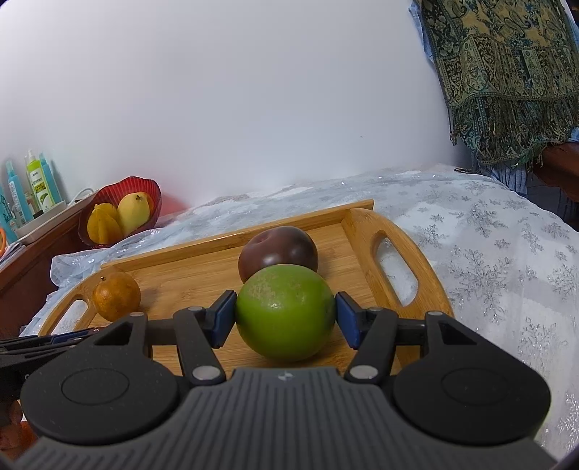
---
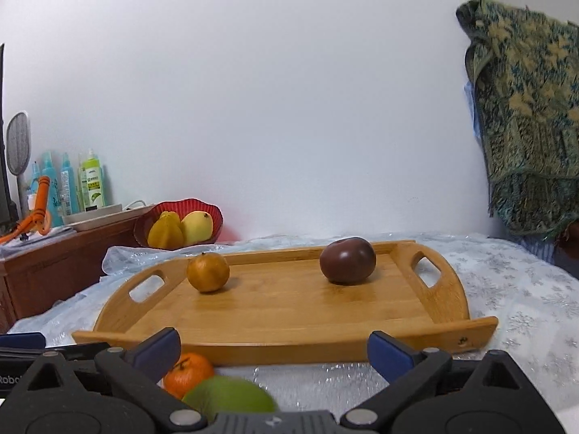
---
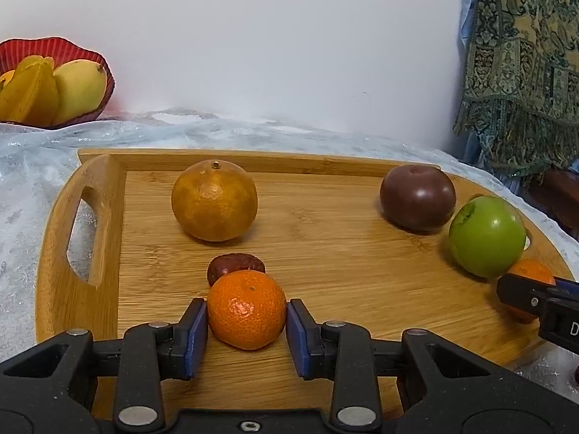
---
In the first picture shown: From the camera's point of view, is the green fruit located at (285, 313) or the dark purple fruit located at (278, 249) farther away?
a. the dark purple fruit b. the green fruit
a. the dark purple fruit
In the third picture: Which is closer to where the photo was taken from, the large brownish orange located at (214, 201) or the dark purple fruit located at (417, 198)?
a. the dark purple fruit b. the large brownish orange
b. the large brownish orange
